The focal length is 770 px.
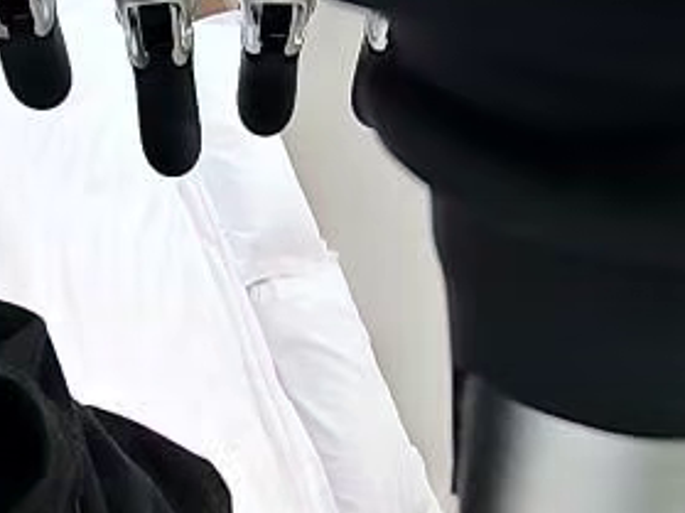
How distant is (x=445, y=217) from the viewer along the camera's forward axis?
0.07 m

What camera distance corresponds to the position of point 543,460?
0.258 ft

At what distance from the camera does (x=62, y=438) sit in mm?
113

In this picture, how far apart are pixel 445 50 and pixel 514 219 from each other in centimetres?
1.5

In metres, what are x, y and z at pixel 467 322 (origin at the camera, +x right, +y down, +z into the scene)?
(0.012, 0.006, 0.076)

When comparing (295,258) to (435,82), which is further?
(295,258)

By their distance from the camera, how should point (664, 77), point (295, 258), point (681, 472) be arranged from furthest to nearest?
1. point (295, 258)
2. point (681, 472)
3. point (664, 77)

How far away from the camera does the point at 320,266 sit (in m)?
1.31

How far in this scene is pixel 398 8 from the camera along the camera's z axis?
2.45 inches

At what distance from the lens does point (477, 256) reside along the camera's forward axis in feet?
0.23

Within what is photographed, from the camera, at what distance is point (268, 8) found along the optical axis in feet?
0.54

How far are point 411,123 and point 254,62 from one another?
0.406 feet

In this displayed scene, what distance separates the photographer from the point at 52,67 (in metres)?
0.17

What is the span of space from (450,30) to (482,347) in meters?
0.03

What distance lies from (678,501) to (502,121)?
0.04m

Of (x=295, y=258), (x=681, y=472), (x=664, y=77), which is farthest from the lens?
(x=295, y=258)

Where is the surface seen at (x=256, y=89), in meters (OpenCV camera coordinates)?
(-0.021, -0.042, 0.189)

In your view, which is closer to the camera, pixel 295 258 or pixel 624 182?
pixel 624 182

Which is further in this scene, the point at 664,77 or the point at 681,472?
the point at 681,472

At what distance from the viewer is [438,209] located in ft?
0.23

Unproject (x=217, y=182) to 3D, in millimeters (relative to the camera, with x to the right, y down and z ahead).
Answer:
(-198, -116, 1190)
